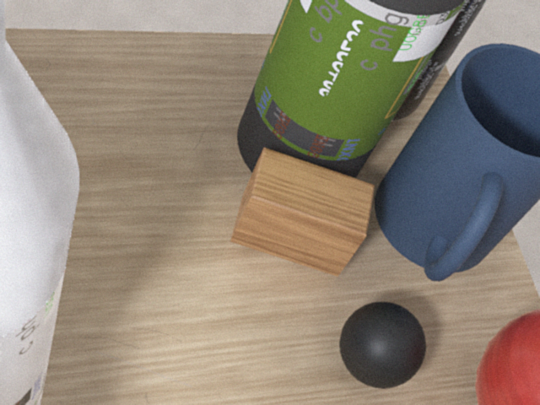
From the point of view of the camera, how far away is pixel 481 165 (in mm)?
436

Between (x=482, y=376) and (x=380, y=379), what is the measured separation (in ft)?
0.16

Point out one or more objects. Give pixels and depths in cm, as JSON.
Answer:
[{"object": "block", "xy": [303, 213], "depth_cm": 45.1}]

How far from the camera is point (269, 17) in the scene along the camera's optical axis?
1.58 metres

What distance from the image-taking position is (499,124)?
0.51m

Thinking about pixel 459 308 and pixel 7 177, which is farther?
pixel 459 308

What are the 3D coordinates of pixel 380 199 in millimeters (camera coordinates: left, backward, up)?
(-63, -516, 2)

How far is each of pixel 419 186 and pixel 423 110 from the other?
115 mm

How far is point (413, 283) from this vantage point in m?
0.50

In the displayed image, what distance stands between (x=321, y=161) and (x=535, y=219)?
1.09 m

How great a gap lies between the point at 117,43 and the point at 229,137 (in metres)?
0.09

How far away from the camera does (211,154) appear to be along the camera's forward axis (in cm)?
51.2

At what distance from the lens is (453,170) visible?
449mm

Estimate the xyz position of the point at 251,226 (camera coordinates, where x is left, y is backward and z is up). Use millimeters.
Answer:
(10, -468, -12)

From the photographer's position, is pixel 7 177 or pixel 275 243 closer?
pixel 7 177

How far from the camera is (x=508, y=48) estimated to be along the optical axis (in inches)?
18.20

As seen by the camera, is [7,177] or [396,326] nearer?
[7,177]

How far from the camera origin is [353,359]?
437 millimetres
